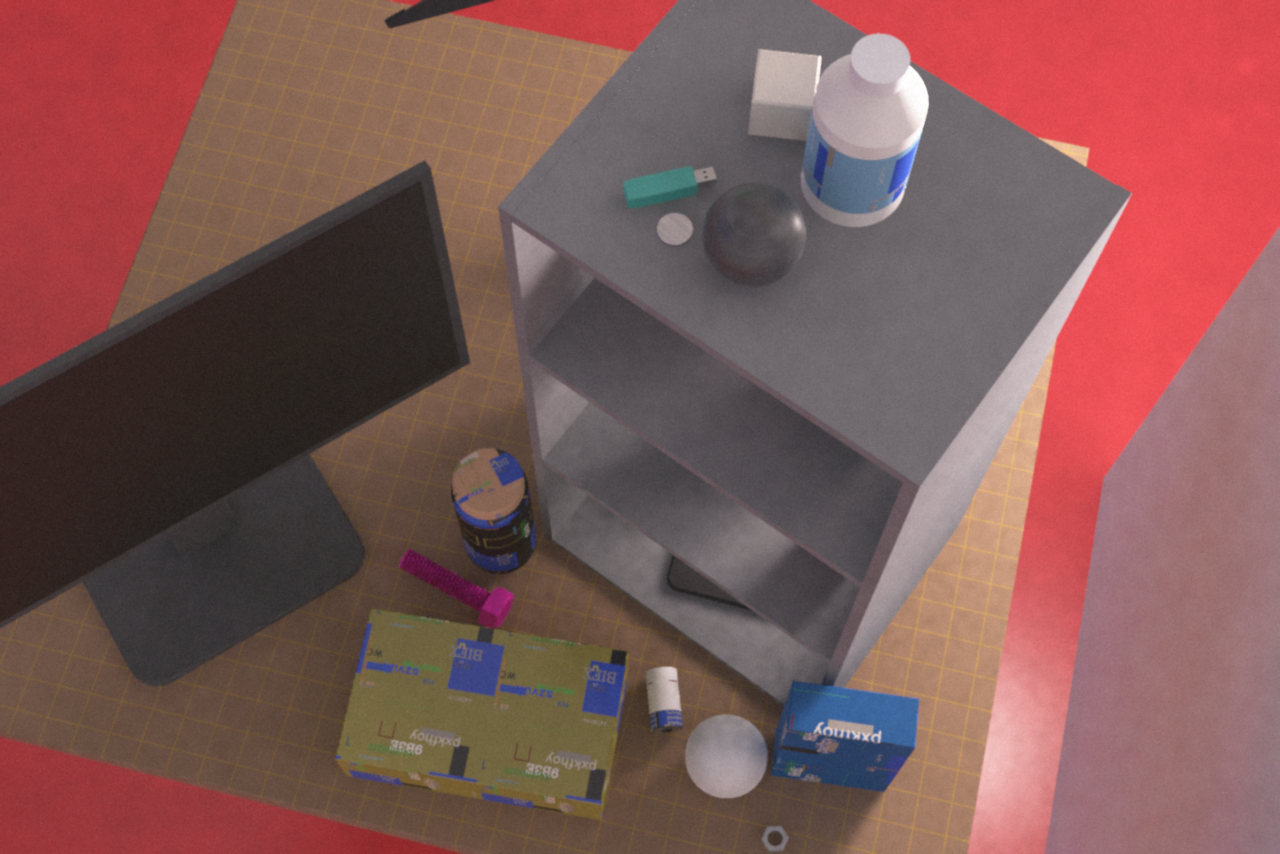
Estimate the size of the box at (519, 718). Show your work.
Physical size ≈ 21.5 cm
Endpoints: (352, 690), (616, 735)
Size in the image = √((616 - 352)² + (735 - 690)²) = 268 px
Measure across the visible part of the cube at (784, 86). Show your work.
Physical size ≈ 4.8 cm
Endpoints: (779, 137), (789, 53)
Size in the image = √((789 - 779)² + (137 - 53)²) = 85 px
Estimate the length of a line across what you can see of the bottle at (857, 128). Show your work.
Physical size ≈ 5.8 cm
Endpoints: (810, 119), (918, 140)
Size in the image = √((918 - 810)² + (140 - 119)²) = 110 px
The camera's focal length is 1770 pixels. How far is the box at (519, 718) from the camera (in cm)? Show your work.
Depth = focal length · physical size / size in the image = 1770 · 21.5 / 268 = 142.0 cm
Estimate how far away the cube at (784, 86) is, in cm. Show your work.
Depth = focal length · physical size / size in the image = 1770 · 4.8 / 85 = 100.0 cm
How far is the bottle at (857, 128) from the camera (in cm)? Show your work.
Depth = focal length · physical size / size in the image = 1770 · 5.8 / 110 = 93.3 cm
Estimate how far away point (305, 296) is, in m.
1.253
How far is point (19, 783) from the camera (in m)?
2.247
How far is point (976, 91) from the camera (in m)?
2.643
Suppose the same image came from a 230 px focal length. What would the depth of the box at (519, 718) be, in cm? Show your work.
Depth = focal length · physical size / size in the image = 230 · 21.5 / 268 = 18.5 cm
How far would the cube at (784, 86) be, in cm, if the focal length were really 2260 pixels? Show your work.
Depth = focal length · physical size / size in the image = 2260 · 4.8 / 85 = 127.6 cm
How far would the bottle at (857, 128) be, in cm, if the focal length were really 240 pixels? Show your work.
Depth = focal length · physical size / size in the image = 240 · 5.8 / 110 = 12.7 cm
